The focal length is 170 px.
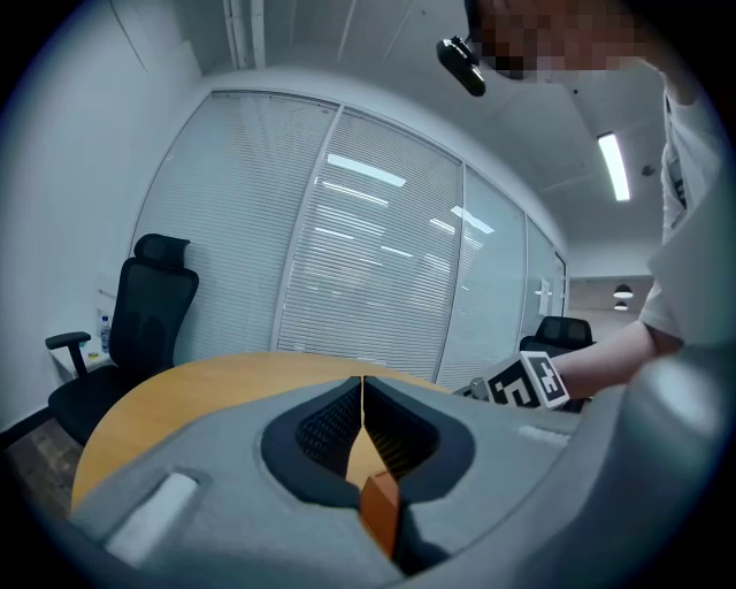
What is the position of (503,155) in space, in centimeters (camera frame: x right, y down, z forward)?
(171.2, -169.4, 147.0)

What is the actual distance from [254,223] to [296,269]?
35.5cm

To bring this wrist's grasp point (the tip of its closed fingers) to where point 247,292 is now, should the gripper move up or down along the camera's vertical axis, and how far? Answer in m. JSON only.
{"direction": "up", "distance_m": 0.051}

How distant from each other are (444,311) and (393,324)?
415 mm

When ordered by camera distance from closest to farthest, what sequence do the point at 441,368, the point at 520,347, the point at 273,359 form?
1. the point at 273,359
2. the point at 520,347
3. the point at 441,368

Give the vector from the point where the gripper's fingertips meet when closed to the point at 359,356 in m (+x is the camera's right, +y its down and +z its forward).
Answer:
(-0.041, 0.330, 0.893)

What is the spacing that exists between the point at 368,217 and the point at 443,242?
22.80 inches

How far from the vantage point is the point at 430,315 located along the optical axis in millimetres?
1147

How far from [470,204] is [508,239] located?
2.051 feet

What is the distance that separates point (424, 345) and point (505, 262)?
119.0cm

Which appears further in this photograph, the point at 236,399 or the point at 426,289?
the point at 426,289

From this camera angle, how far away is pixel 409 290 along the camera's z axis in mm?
1096

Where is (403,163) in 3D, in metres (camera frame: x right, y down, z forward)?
(0.276, -0.930, 1.074)

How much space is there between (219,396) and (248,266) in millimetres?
700

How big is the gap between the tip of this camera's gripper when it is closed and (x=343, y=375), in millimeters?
603

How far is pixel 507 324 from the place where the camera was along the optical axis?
1.44 meters

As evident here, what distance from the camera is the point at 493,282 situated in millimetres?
1353

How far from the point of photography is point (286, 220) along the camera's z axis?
879 millimetres

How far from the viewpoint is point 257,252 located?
839 millimetres

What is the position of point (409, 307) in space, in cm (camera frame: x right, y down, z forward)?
(29.1, 10.0, 109.8)

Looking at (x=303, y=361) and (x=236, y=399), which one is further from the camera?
(x=303, y=361)

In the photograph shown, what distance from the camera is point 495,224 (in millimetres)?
1371

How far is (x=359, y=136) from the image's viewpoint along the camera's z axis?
97.6 cm

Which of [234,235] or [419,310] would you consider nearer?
[234,235]

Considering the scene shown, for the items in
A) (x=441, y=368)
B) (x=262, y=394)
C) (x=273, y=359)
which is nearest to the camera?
(x=262, y=394)

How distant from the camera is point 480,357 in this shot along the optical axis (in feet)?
4.33

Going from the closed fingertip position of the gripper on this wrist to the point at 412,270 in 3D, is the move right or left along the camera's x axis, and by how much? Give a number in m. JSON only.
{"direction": "right", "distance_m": 0.299}
